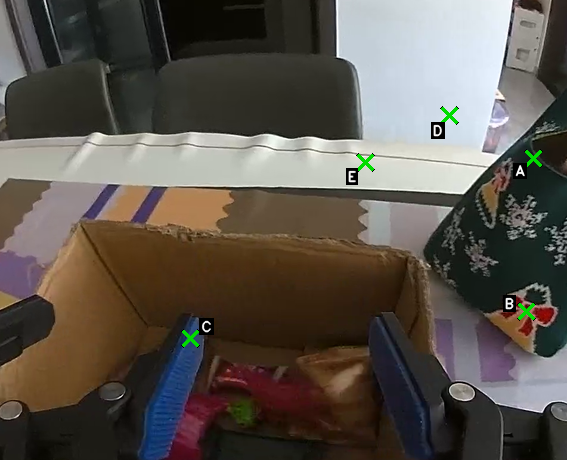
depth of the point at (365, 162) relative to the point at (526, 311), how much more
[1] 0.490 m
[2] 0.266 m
2
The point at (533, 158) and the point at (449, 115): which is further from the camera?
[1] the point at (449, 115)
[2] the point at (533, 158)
1
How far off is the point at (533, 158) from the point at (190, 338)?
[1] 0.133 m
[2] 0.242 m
2
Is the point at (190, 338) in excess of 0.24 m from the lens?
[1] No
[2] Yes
1
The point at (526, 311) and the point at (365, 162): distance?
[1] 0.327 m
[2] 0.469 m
1
